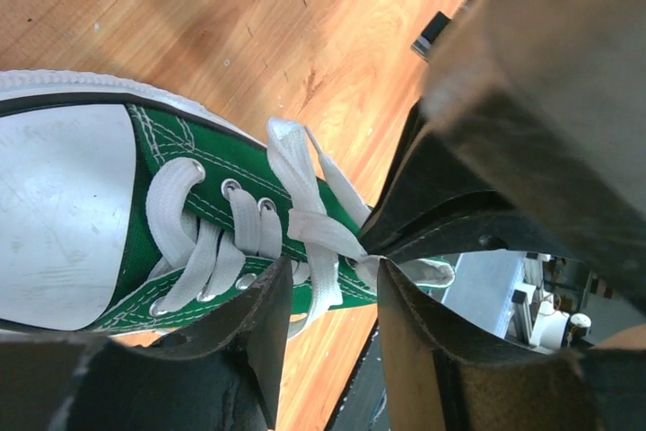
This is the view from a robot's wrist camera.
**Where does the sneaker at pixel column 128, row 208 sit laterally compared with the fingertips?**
Should be 6.3 cm left.

